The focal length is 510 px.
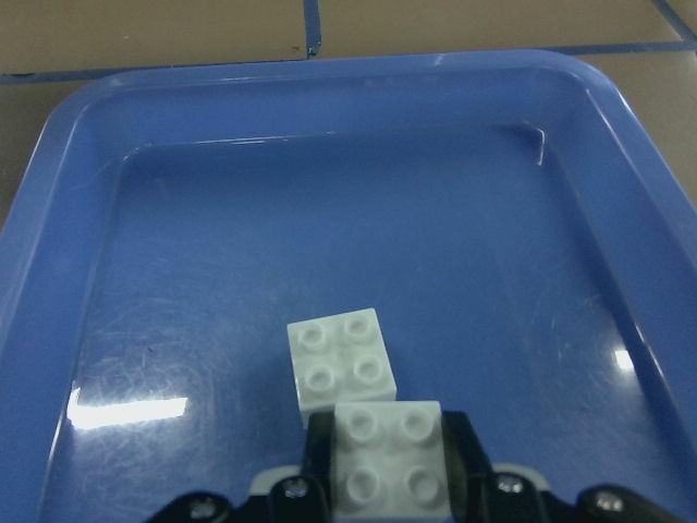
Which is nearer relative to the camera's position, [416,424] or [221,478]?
[416,424]

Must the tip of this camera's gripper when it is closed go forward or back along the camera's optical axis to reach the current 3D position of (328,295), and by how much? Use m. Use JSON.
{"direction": "forward", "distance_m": 0.047}

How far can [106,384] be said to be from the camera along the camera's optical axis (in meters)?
0.186

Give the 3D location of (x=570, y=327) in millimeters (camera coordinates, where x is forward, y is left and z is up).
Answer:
(198, -86, -26)

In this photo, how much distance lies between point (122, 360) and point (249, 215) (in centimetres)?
8.2

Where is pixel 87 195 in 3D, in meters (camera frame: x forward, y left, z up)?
(0.226, 0.118, 0.030)

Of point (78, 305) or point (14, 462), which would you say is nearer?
point (14, 462)

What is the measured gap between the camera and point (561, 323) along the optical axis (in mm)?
199

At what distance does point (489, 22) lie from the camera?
0.332m

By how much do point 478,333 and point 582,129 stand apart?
4.55 inches

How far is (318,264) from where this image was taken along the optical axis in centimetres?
21.7

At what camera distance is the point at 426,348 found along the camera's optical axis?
194mm

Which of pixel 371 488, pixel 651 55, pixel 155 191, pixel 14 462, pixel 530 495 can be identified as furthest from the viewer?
pixel 651 55

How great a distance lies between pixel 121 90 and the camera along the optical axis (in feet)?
0.793

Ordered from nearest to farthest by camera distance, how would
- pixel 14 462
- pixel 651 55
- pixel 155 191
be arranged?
pixel 14 462 < pixel 155 191 < pixel 651 55

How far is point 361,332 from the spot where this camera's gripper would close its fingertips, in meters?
0.037

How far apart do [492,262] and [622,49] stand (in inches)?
7.71

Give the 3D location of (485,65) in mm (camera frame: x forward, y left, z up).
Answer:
(250, -66, 97)

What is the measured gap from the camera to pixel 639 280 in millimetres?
199

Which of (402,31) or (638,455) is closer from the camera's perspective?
(638,455)

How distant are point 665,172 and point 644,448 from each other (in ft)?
0.353

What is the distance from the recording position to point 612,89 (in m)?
0.235

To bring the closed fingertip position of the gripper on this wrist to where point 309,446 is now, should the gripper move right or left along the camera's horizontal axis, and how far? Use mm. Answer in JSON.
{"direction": "left", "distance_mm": 23}

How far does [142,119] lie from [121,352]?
0.121 metres

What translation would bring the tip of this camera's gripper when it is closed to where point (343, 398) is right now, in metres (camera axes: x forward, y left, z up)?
(0.001, 0.014, 0.014)

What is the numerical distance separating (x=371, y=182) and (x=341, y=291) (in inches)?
2.51

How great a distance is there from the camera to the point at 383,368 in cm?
16.6
